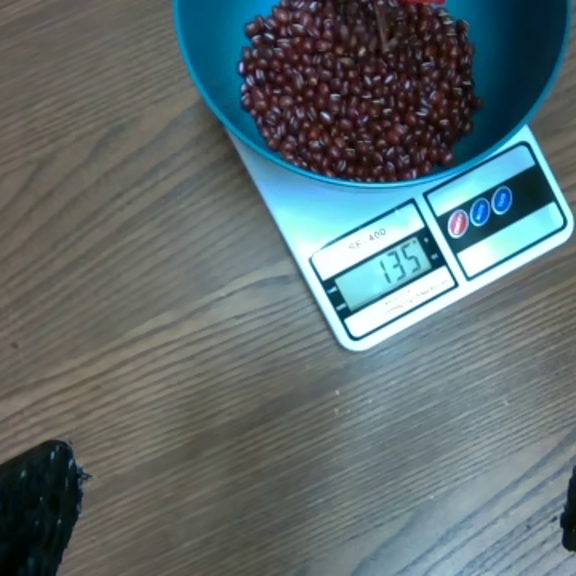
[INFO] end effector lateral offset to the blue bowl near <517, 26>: Right: 9.1 cm.
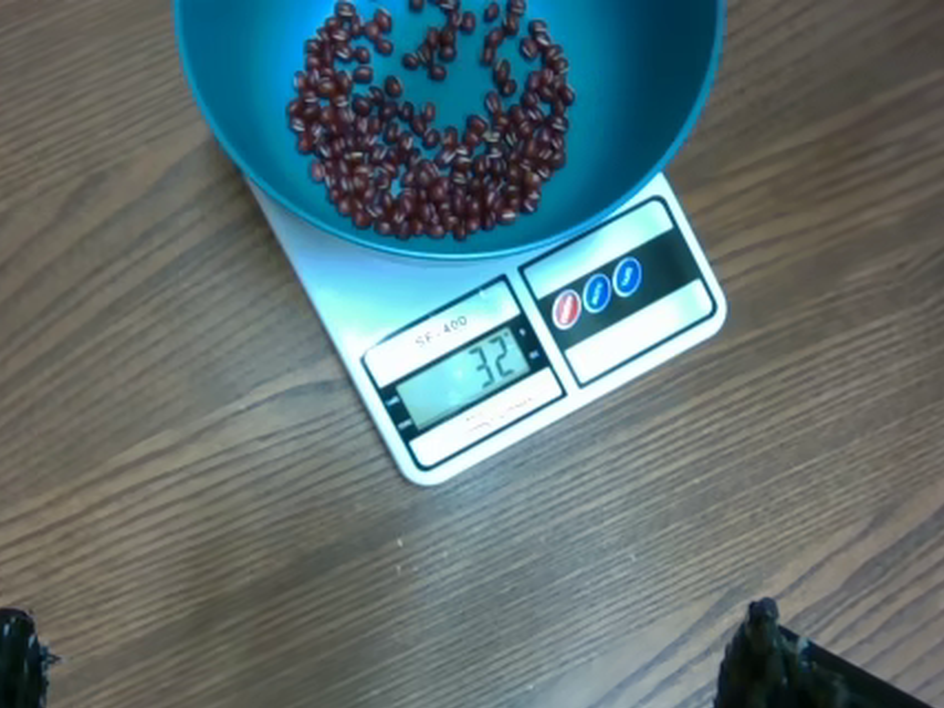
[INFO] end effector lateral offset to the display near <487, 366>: Right: 3.8 cm.
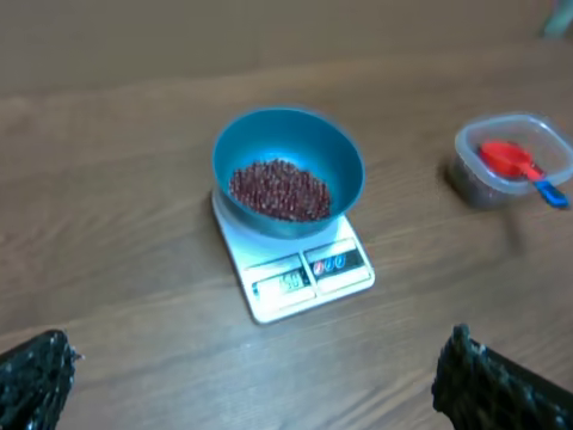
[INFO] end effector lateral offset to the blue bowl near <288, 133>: Right: 3.3 cm.
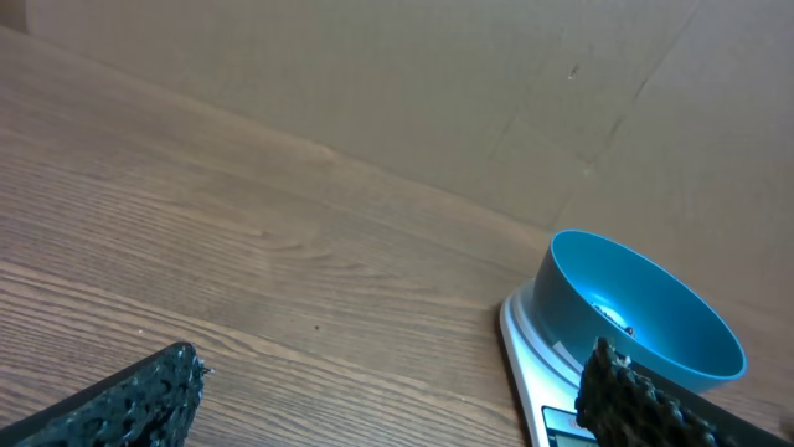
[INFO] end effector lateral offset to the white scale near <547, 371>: Right: 12.5 cm.
